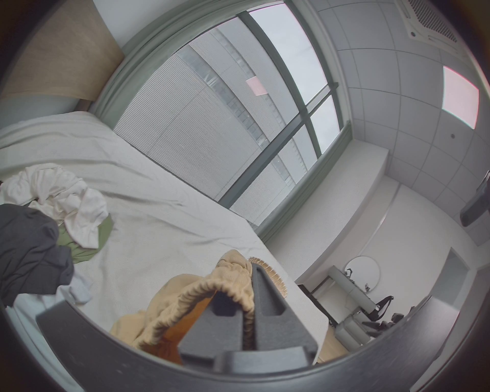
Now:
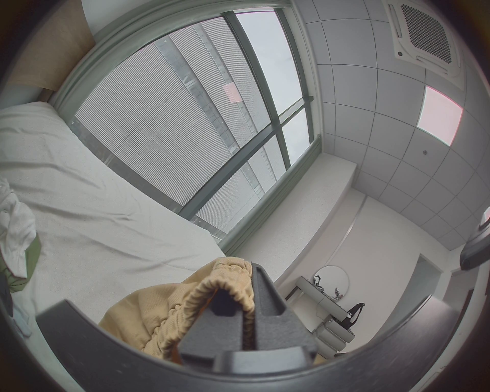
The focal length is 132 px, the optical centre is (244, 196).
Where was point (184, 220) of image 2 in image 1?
[224, 208]
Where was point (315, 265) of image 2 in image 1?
[348, 255]
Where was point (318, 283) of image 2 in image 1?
[349, 276]
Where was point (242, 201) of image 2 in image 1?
[275, 191]
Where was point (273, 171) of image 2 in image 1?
[304, 162]
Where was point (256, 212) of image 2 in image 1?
[289, 201]
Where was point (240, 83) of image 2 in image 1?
[262, 76]
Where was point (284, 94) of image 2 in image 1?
[309, 83]
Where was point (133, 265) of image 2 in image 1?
[191, 239]
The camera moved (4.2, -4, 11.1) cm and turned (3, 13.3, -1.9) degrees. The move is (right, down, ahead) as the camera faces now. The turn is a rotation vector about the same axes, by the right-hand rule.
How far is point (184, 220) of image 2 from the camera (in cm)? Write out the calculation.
Match in image 1: (224, 208)
Lens distortion: small
With the camera's turn undone = (224, 208) rotated by (-3, -13.3, 1.9) degrees = (190, 215)
Parallax in x = 190 - 184 = 6 px, too small to triangulate
Depth by eye ≈ 122.5 cm
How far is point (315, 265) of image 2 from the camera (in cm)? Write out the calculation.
Match in image 1: (348, 255)
Lens distortion: too large to triangulate
Depth by eye ≈ 205.9 cm
